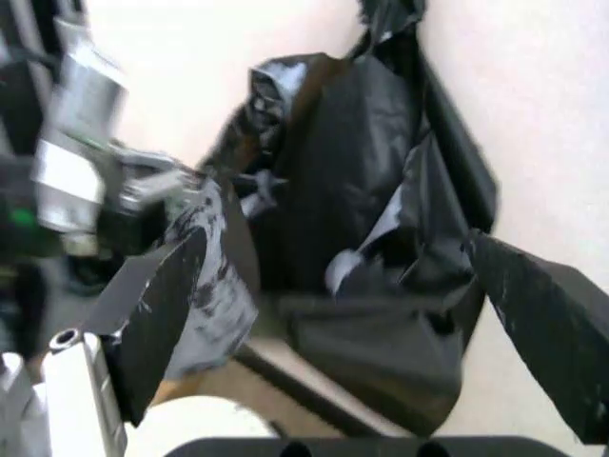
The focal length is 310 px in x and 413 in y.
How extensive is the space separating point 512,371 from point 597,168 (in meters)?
0.224

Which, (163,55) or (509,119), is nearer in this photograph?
(509,119)

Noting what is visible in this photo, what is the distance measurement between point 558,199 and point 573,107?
74 millimetres

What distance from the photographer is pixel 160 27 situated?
1.706ft

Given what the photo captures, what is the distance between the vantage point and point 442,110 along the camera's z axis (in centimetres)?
32.4

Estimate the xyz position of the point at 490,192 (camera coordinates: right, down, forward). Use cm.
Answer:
(19.7, -2.8, 31.8)

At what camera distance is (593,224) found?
324mm

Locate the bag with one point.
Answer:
[381, 248]

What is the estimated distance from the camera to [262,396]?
2.279 ft

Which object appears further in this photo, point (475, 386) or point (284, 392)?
point (284, 392)

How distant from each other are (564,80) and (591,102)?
2.8 centimetres

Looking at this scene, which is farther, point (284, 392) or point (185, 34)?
point (284, 392)

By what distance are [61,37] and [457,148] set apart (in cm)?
115.7

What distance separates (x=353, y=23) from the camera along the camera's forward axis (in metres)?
0.374

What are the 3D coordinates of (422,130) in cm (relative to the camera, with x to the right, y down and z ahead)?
(13.0, -7.9, 32.8)

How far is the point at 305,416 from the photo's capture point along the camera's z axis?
66.6 cm

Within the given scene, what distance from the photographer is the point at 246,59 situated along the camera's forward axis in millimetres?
460

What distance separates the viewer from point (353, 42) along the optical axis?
38.0 centimetres
